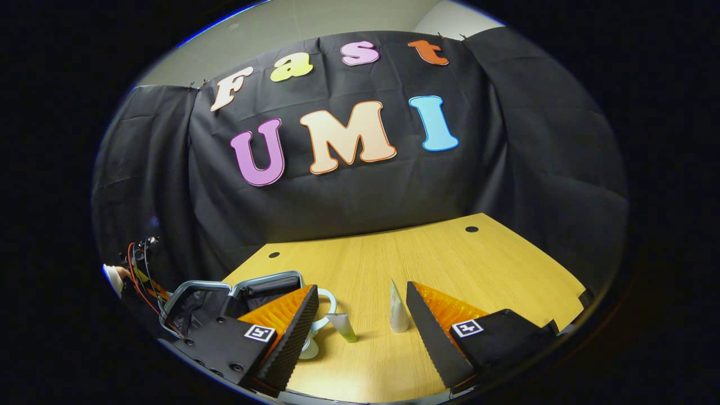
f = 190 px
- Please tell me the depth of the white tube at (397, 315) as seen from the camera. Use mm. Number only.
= 253
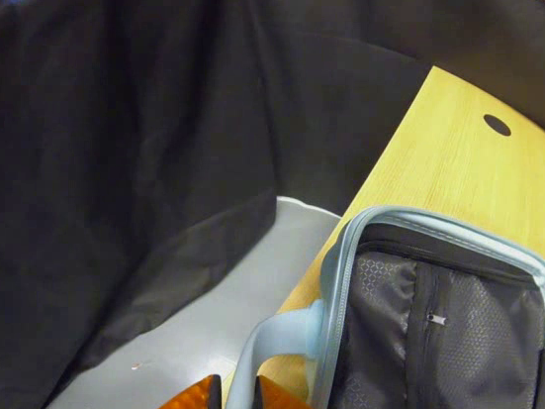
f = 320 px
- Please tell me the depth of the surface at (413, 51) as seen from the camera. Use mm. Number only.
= 539
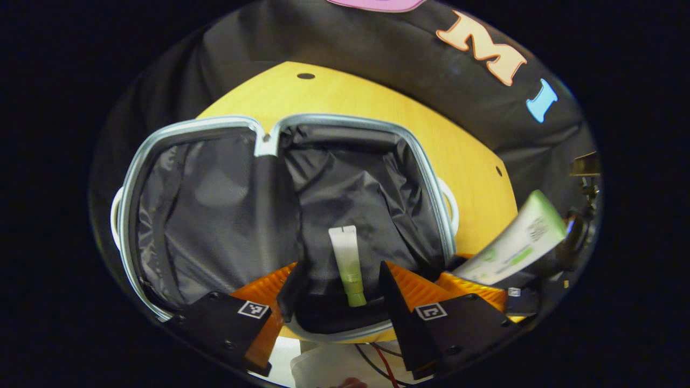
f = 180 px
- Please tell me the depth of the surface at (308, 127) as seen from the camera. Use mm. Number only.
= 230
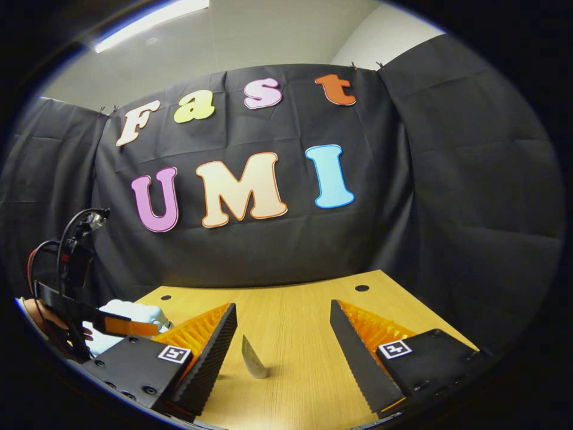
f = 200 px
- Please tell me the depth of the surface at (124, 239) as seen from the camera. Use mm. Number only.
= 698
